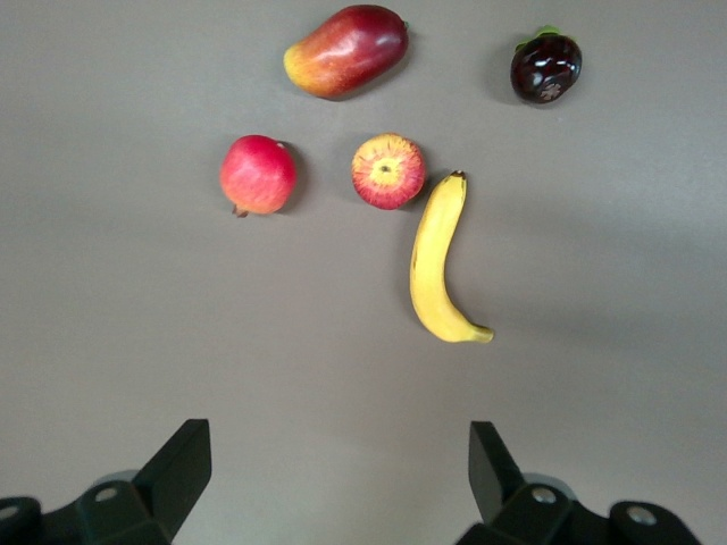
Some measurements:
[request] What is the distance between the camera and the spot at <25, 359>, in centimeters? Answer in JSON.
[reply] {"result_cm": 60.3}
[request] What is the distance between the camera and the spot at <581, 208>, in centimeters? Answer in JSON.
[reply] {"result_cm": 46.1}
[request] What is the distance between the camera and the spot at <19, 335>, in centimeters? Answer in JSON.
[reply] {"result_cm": 59.4}
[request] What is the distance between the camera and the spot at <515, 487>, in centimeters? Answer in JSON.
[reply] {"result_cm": 11.3}
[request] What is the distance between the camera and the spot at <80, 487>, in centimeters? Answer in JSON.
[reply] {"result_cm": 65.2}
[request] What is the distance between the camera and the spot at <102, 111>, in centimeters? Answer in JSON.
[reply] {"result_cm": 50.0}
